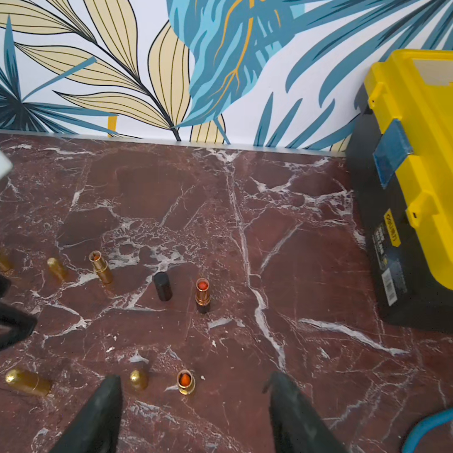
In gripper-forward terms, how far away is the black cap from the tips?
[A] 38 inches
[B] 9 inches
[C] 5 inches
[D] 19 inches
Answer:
[B] 9 inches
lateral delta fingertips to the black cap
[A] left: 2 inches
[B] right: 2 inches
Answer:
[A] left: 2 inches
